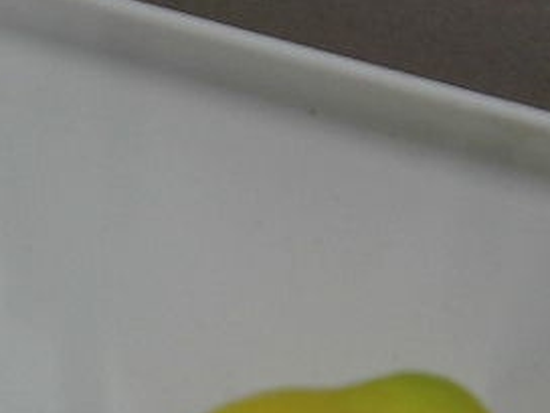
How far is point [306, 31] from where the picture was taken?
Approx. 6.8 inches.

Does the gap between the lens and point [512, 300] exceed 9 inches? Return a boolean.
False

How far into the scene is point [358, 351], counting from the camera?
Approx. 6.9 inches.

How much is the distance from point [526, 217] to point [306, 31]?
Approx. 2.0 inches.

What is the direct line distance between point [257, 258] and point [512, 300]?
Approx. 1.8 inches.

